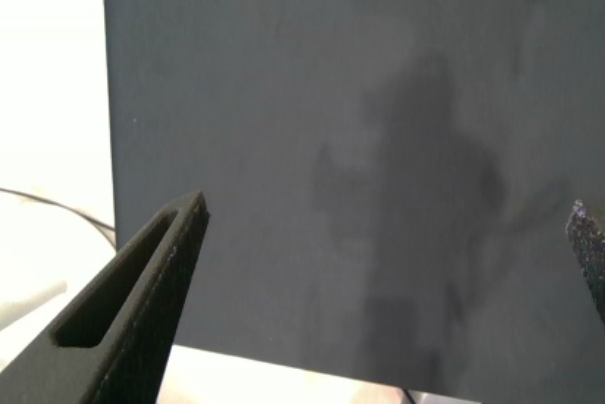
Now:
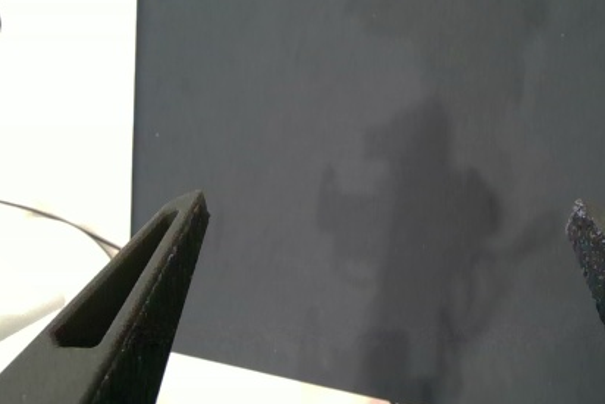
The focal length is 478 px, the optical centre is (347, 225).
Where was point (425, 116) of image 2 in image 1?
[418, 90]
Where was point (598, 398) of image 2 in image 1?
[604, 377]
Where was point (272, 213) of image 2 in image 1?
[262, 197]
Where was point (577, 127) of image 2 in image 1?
[580, 96]
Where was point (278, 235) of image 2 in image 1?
[269, 220]
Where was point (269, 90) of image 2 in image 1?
[252, 67]
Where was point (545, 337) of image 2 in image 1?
[548, 316]
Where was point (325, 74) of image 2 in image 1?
[310, 48]
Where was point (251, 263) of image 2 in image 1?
[243, 250]
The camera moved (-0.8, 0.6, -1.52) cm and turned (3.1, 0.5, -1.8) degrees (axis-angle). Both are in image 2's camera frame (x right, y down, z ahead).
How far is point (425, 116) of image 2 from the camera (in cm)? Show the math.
Same point in image 1: (418, 90)
Lens distortion: small
Corrected for the turn = (418, 90) rotated by (-3.1, -0.5, 1.8) degrees = (417, 120)
Shift in x = 417 - 425 = -8 px, too small to triangulate
Depth ≈ 34.2 cm
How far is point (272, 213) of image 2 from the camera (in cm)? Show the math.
Same point in image 1: (262, 197)
Lens distortion: small
Corrected for the turn = (262, 197) rotated by (-3.1, -0.5, 1.8) degrees = (258, 220)
Shift in x = 258 - 272 = -14 px
Pixels from centre = 258 - 347 = -89 px
Depth = (focal length * move right - pixels from centre * move ahead) / shift = (478 * (-0.8) - (-89) * (-1.52)) / (-14) = (-382.4 - 135.28) / (-14) = -517.68 / (-14) = 37.0 cm
